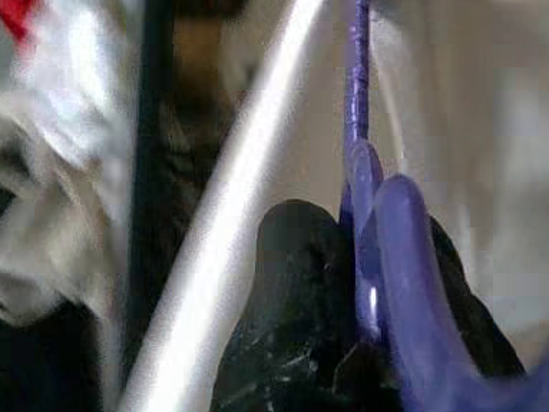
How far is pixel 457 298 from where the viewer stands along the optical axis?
6.3 centimetres

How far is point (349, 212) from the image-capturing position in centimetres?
9.1

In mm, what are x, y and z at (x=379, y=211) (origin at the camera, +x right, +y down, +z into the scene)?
(13, 1, 73)

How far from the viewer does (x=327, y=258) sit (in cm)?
7.3

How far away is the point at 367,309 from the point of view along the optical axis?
0.067m

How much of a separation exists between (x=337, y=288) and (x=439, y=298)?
0.012 meters

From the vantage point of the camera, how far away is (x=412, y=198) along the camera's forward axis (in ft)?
0.231

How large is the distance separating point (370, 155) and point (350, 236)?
20mm

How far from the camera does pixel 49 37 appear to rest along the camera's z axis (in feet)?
2.026

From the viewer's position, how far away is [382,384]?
6.3cm

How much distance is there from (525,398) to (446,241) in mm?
19

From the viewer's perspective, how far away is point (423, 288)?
63 millimetres

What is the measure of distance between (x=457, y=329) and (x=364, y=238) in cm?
1.9

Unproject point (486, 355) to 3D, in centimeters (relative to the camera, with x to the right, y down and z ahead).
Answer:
(2.3, 1.6, 6.2)

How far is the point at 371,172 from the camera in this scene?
0.300 feet

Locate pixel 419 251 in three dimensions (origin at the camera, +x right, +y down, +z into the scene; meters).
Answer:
(0.017, 0.005, 0.066)
